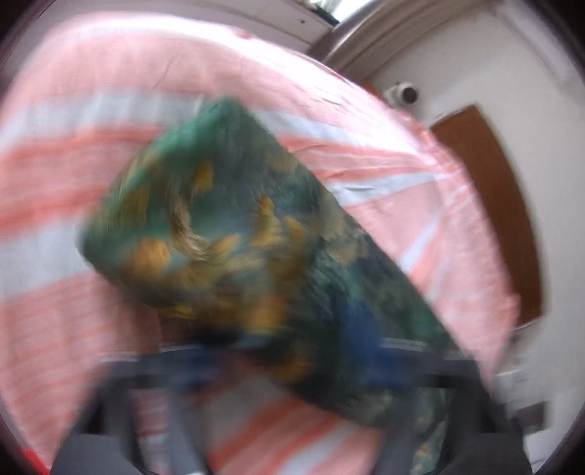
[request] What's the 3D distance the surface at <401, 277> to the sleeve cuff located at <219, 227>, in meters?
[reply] 0.188 m
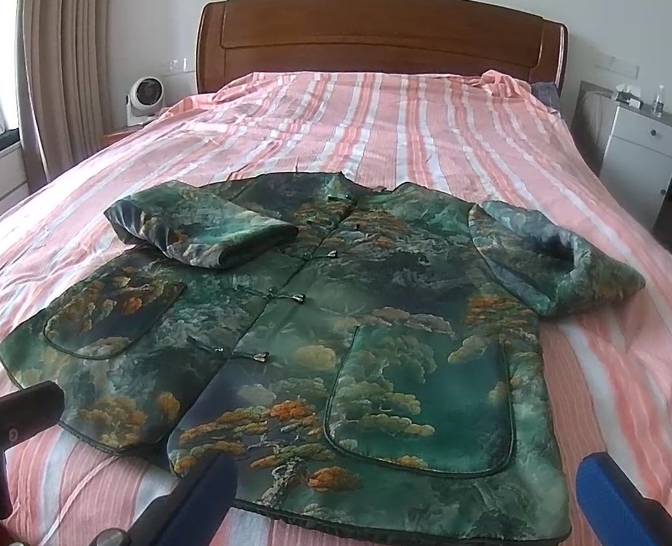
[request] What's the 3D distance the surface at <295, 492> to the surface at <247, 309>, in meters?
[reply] 0.243 m
